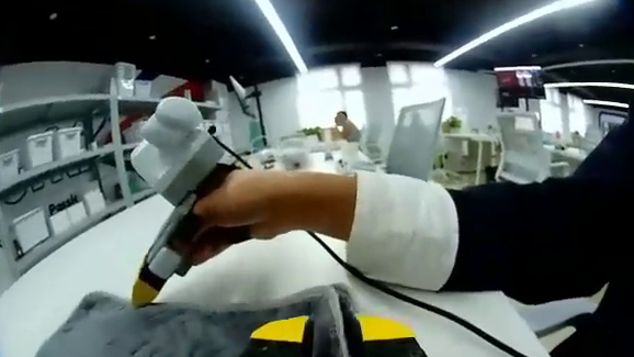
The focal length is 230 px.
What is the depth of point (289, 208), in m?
0.187
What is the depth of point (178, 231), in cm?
15.9
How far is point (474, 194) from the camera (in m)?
0.180
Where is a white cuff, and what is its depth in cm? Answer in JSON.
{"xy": [403, 242], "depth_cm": 17.3}
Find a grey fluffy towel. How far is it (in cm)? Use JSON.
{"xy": [181, 339], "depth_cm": 14.2}
